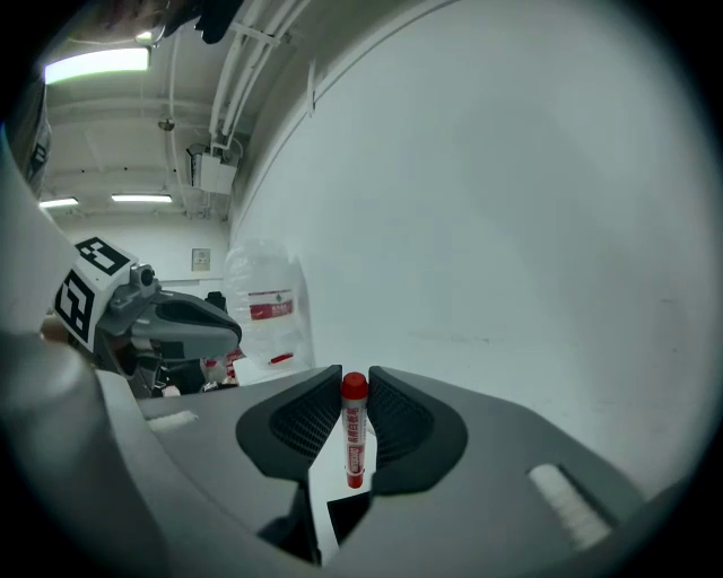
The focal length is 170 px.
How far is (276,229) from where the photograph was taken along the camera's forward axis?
895 mm

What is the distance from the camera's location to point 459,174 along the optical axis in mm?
249

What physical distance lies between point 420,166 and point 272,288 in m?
0.592

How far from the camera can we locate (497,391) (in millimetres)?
219

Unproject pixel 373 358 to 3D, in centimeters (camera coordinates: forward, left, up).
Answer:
(42.3, -3.2, -18.5)

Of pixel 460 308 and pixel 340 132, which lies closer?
pixel 460 308

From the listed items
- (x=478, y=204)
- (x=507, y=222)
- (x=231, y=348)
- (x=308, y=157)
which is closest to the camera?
(x=231, y=348)

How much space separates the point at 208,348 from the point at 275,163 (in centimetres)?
133.9

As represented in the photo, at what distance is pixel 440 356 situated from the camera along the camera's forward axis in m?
0.299

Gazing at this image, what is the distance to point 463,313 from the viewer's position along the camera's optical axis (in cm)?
26.8

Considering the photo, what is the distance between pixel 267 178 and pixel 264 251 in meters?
0.940

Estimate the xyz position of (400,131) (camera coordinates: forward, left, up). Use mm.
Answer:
(319, -94, 374)

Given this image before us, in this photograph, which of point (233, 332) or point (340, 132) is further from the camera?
point (340, 132)

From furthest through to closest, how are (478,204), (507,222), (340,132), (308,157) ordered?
(308,157) → (340,132) → (478,204) → (507,222)

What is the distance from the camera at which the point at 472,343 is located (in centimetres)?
25.6

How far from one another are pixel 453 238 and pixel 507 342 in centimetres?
19.6

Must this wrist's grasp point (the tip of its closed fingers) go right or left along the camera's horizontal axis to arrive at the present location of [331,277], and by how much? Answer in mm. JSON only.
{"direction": "left", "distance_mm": 86}

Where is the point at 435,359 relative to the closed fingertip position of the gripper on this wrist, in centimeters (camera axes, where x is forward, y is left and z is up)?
(19.9, -15.4, -8.9)

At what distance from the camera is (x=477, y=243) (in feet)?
0.804

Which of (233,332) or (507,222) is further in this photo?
(507,222)

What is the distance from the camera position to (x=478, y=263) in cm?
24.6

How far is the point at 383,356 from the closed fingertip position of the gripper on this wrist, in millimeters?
320

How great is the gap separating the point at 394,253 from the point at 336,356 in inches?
15.09

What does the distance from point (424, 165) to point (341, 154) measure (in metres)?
0.319

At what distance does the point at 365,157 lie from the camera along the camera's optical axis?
40.1 centimetres

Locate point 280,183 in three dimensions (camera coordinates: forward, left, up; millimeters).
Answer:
(861, 473, 614)

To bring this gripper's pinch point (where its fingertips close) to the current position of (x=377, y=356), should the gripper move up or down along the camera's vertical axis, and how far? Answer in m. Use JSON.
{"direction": "down", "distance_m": 0.121}
